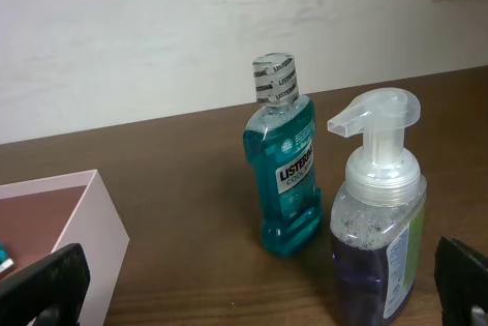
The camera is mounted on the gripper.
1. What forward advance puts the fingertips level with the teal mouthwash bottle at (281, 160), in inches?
Approx. 6.2 inches.
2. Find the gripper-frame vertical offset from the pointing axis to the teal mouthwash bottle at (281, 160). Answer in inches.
Down 2.1 inches.
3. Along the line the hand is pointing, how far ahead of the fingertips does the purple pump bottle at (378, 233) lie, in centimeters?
Approx. 7.8 centimeters.
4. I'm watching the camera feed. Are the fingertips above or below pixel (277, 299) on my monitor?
Above.
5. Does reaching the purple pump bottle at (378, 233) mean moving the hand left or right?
Right.
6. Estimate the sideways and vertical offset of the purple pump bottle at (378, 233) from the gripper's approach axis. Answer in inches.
Right 2.9 inches, down 2.2 inches.
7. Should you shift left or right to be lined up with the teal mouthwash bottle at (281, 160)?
Right.
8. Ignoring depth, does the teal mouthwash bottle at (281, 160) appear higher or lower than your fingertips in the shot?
Higher.
